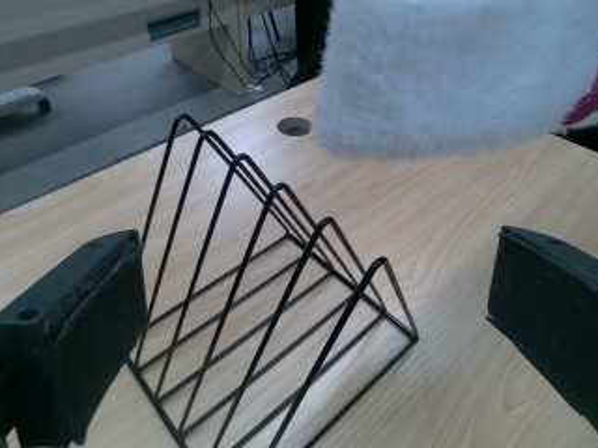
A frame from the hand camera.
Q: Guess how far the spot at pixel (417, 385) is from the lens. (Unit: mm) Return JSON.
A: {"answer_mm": 316}
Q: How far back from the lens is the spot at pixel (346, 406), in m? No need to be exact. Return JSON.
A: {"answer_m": 0.30}
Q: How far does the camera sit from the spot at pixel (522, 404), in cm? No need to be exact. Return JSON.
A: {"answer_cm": 31}
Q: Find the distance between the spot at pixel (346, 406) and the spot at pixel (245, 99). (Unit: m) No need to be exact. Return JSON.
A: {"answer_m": 1.67}
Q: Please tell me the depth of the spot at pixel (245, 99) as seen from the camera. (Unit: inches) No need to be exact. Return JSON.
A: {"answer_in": 71}
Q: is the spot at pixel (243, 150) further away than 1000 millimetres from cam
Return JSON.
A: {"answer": false}
